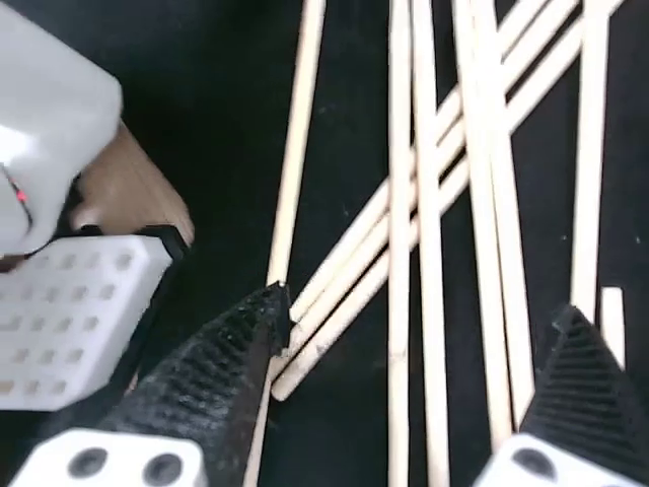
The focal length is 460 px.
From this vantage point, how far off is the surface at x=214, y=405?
4 inches
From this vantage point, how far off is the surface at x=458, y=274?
5 inches
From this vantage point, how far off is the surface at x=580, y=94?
5 inches
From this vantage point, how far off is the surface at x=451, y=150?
5 inches
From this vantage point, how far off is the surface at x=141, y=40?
6 inches
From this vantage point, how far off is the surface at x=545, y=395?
4 inches
